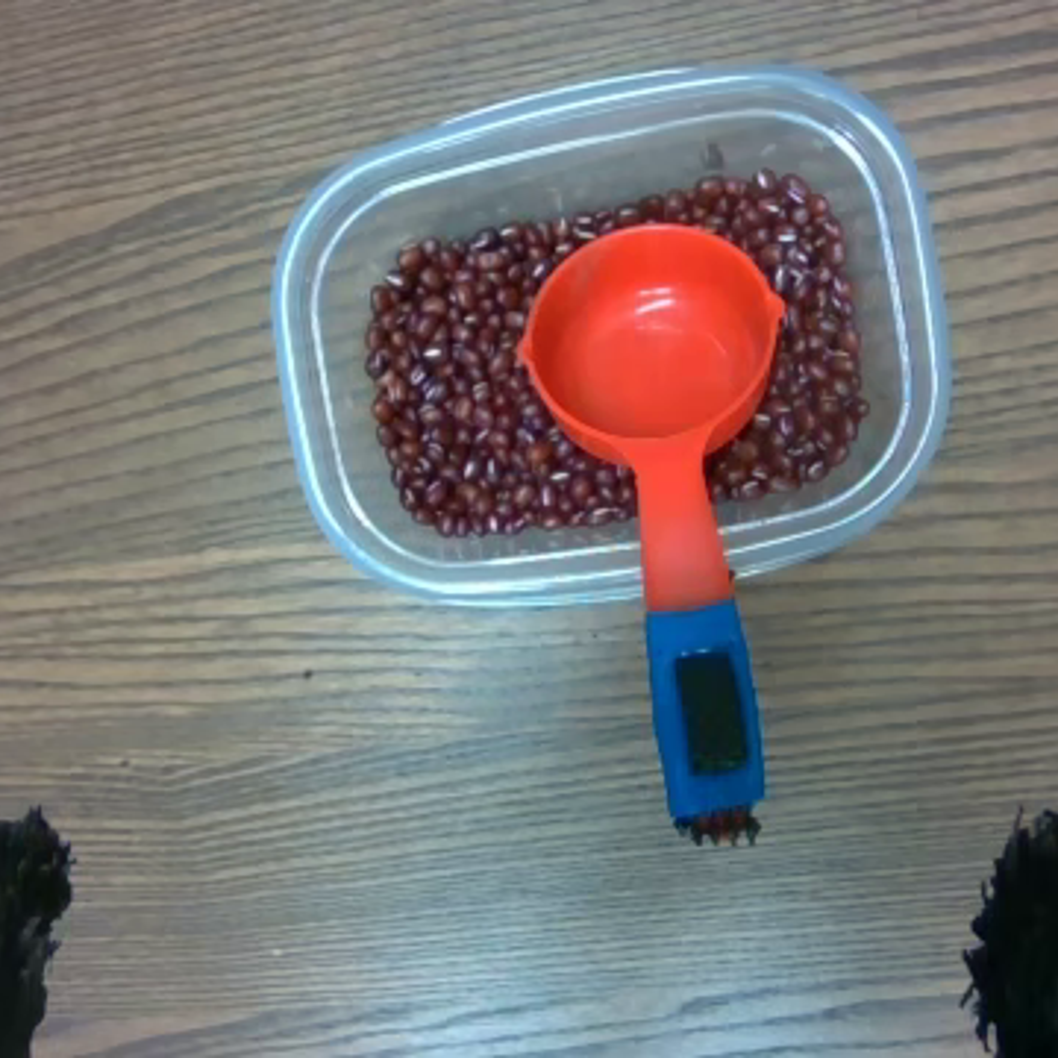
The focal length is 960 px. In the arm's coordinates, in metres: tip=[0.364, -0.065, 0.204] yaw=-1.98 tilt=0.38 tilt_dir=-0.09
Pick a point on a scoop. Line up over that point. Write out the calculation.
Scoop: at (653, 321)
Going straight down, the gripper lands at: (618, 586)
Gap right in the picture: about 0.011 m
Gap up in the picture: about 0.079 m
Picture right, in the arm's axes = (cos(yaw), sin(yaw)) = (cos(-1.98), sin(-1.98)) = (-0.398, -0.917)
Picture up, in the arm's axes = (-sin(yaw), cos(yaw)) = (0.917, -0.398)
Move = gap right * picture right + gap up * picture up = 0.011 * (-0.398, -0.917) + 0.079 * (0.917, -0.398) = (0.068, -0.042) m
New position = tip + move = (0.364, -0.065) + (0.068, -0.042) = (0.432, -0.107) m
Distance to move = sqrt(0.068^2 + (-0.042)^2) = 0.080 m
Already lined up (within 0.02 m)? 0.080 >= 0.02, so no
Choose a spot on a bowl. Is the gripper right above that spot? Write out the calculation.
Bowl: at (577, 148)
Going straight down, the gripper lands at: (618, 586)
Gap right in the picture: about -0.008 m
Gap up in the picture: about 0.116 m
Picture right, in the arm's axes = (cos(yaw), sin(yaw)) = (cos(-1.98), sin(-1.98)) = (-0.398, -0.917)
Picture up, in the arm's axes = (-sin(yaw), cos(yaw)) = (0.917, -0.398)
Move = gap right * picture right + gap up * picture up = -0.008 * (-0.398, -0.917) + 0.116 * (0.917, -0.398) = (0.110, -0.039) m
New position = tip + move = (0.364, -0.065) + (0.110, -0.039) = (0.474, -0.104) m
Distance to move = sqrt(0.110^2 + (-0.039)^2) = 0.117 m
Lined up (within 0.02 m)? 0.117 >= 0.02, so no
